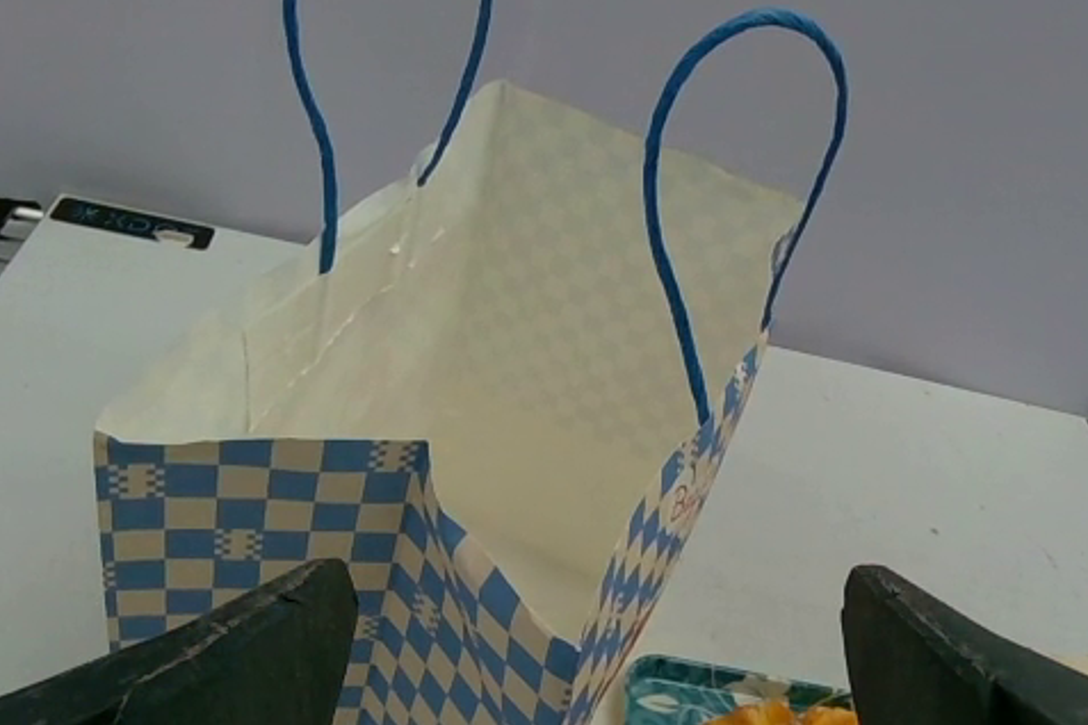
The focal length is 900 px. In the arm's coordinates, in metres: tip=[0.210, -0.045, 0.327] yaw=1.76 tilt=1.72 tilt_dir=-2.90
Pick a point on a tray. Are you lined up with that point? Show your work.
Tray: at (671, 696)
Spot straight below the gripper: below the image
Error right in the image: about 0.136 m
Error up in the image: about 0.211 m
Image right, in the arm's axes = (cos(yaw), sin(yaw)) = (cos(1.76), sin(1.76)) = (-0.188, 0.982)
Image up, in the arm's axes = (-sin(yaw), cos(yaw)) = (-0.982, -0.188)
Move = error right * image right + error up * image up = 0.136 * (-0.188, 0.982) + 0.211 * (-0.982, -0.188) = (-0.233, 0.094) m
Target = tip + move = (0.210, -0.045) + (-0.233, 0.094) = (-0.023, 0.049) m
Distance to move = sqrt((-0.233)^2 + 0.094^2) = 0.251 m
Lined up (within 0.02 m)? 0.251 >= 0.02, so no
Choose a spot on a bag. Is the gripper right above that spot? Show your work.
Bag: at (464, 404)
Spot straight below the gripper: below the image
Error right in the image: about -0.023 m
Error up in the image: about 0.313 m
Image right, in the arm's axes = (cos(yaw), sin(yaw)) = (cos(1.76), sin(1.76)) = (-0.188, 0.982)
Image up, in the arm's axes = (-sin(yaw), cos(yaw)) = (-0.982, -0.188)
Move = error right * image right + error up * image up = -0.023 * (-0.188, 0.982) + 0.313 * (-0.982, -0.188) = (-0.303, -0.081) m
Target = tip + move = (0.210, -0.045) + (-0.303, -0.081) = (-0.093, -0.126) m
Distance to move = sqrt((-0.303)^2 + (-0.081)^2) = 0.314 m
Lined up (within 0.02 m)? 0.314 >= 0.02, so no
